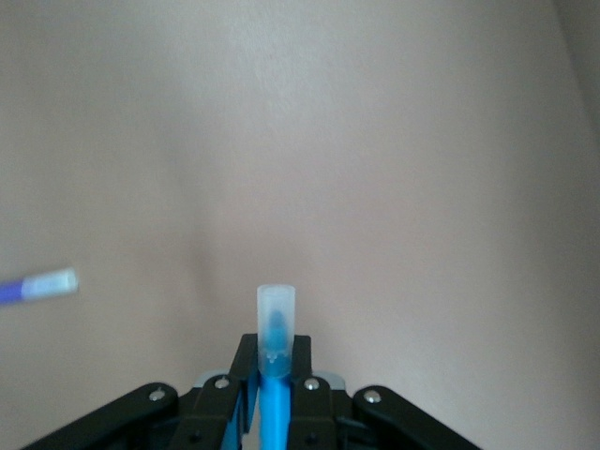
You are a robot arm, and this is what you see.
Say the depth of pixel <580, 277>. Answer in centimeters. about 31.8 cm
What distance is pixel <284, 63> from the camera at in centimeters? about 28.8 cm
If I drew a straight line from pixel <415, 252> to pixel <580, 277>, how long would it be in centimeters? about 15.2 cm
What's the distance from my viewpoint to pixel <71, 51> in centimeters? about 27.9 cm
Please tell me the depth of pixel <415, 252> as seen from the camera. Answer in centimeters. about 30.7 cm
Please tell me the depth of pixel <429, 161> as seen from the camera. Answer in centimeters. about 30.1 cm
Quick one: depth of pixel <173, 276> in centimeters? about 29.7 cm
